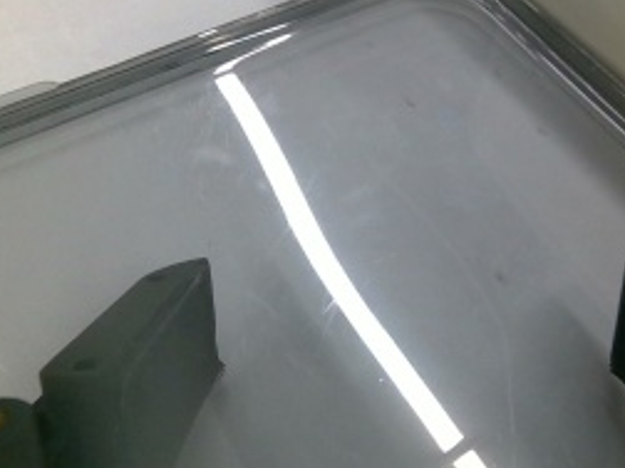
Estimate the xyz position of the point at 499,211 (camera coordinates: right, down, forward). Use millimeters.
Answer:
(43, -5, 121)

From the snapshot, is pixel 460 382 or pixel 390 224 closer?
pixel 460 382

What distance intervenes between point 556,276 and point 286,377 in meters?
0.061

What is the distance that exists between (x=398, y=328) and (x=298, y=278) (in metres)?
0.024

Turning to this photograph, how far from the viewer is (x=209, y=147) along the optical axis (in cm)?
13.7

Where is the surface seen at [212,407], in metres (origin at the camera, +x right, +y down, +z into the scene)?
(-0.019, 0.033, 0.103)

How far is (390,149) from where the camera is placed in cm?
13.3

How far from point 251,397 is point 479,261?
0.183 ft

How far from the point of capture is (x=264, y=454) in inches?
3.86

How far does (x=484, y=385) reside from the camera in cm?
10.1

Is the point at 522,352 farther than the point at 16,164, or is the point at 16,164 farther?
the point at 16,164

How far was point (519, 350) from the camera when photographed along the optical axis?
104mm

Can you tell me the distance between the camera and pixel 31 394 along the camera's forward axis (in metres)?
0.107

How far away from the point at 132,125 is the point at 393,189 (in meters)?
0.069

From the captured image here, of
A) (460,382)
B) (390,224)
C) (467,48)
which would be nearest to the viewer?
(460,382)

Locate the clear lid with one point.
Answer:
(365, 184)

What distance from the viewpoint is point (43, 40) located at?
16.5cm

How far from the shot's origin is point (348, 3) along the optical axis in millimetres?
162
